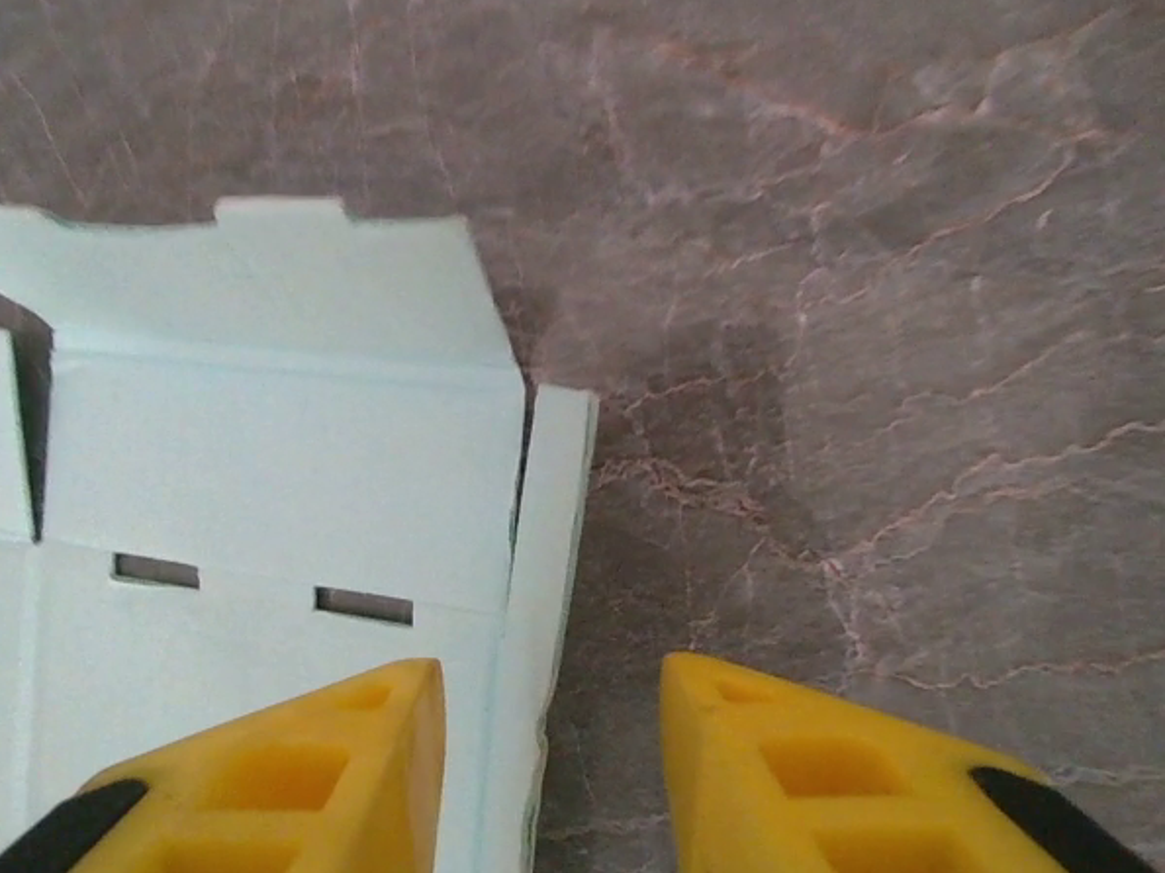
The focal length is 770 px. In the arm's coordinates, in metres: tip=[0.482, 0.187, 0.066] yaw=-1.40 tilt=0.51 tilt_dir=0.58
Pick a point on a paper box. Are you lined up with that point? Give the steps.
Paper box: pixel (288, 476)
Spot straight below the gripper: (602, 602)
Gap right in the image ≈ -0.060 m
Gap up in the image ≈ 0.022 m
Image right, in the arm's axes = (cos(yaw), sin(yaw)) = (cos(-1.40), sin(-1.40)) = (0.170, -0.985)
Image up, in the arm's axes = (-sin(yaw), cos(yaw)) = (0.985, 0.170)
Move = gap right × image right + gap up × image up = -0.060 × (0.170, -0.985) + 0.022 × (0.985, 0.170) = (0.011, 0.063) m
Target = tip + move = (0.482, 0.187) + (0.011, 0.063) = (0.493, 0.250) m
Distance to move = √(0.011² + 0.063²) = 0.064 m
Lined up (within 0.02 m)? 0.064 ≥ 0.02, so no
